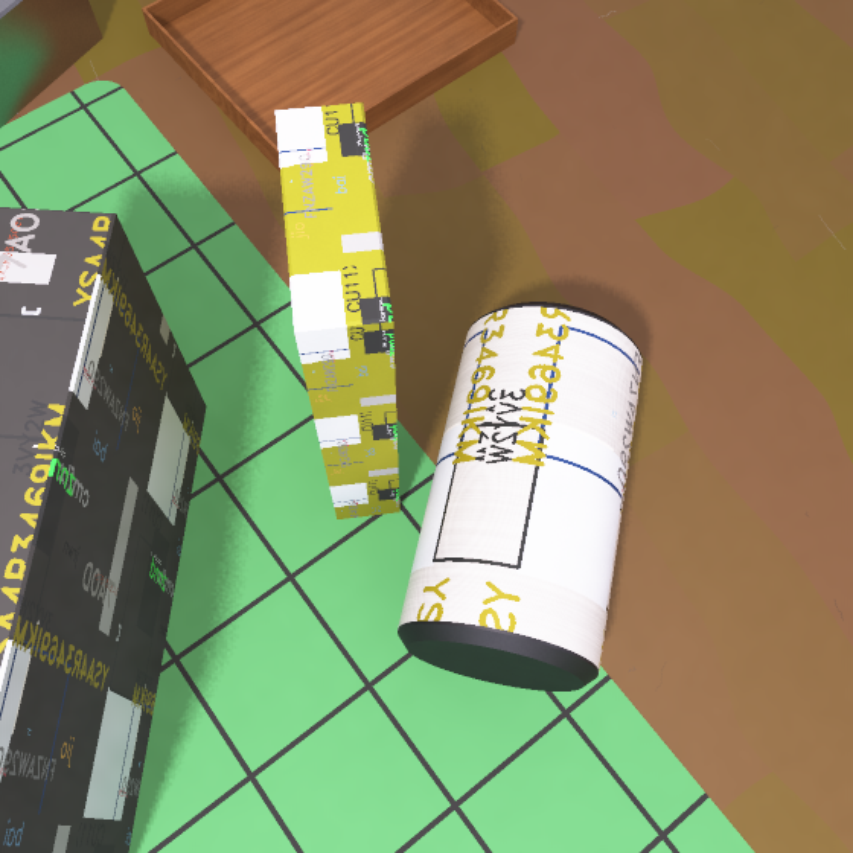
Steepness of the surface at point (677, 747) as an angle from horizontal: 1°
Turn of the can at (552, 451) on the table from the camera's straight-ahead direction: 11°
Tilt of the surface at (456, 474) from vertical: 41°
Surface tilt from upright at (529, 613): 80°
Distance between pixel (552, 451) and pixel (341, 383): 8 cm
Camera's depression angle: 66°
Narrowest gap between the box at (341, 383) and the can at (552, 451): 1 cm
